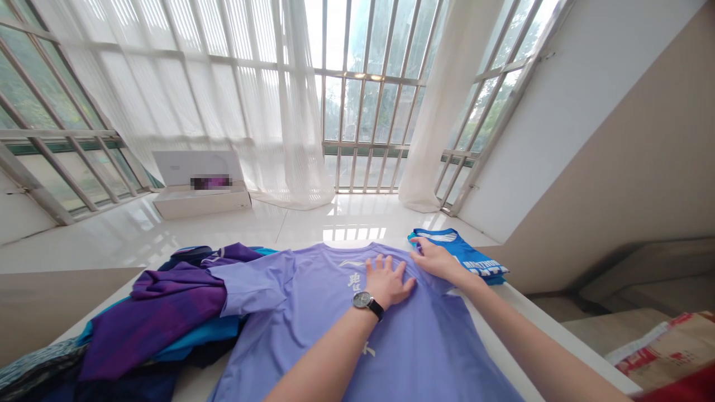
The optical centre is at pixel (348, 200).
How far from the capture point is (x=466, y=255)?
1.552 feet

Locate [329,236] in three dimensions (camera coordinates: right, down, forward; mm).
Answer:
(-166, 423, 1512)

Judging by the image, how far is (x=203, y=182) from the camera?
0.951 metres

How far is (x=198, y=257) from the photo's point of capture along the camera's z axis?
44.2 cm

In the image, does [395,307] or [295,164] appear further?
[295,164]

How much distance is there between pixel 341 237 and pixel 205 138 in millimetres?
1250

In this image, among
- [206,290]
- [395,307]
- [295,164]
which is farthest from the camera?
[295,164]

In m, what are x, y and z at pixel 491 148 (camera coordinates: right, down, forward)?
(0.621, -0.294, 0.750)

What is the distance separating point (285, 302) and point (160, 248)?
161.7 centimetres

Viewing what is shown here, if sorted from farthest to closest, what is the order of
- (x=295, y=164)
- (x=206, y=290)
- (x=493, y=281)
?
1. (x=295, y=164)
2. (x=493, y=281)
3. (x=206, y=290)

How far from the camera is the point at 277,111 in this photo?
0.826 metres

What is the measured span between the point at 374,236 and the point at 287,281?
1228 mm

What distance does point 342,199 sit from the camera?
1267 mm

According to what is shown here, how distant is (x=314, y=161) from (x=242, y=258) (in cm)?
74.1

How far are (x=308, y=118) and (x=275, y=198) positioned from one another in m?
0.609

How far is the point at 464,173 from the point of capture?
956 millimetres

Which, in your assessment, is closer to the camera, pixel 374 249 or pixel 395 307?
pixel 395 307

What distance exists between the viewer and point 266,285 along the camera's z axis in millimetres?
344

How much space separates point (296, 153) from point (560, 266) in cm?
155.6

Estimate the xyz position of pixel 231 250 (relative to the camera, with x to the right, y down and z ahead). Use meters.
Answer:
(-0.296, 0.169, 0.437)

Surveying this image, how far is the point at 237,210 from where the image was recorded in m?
0.996

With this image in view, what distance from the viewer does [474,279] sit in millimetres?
284

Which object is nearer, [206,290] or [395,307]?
[206,290]
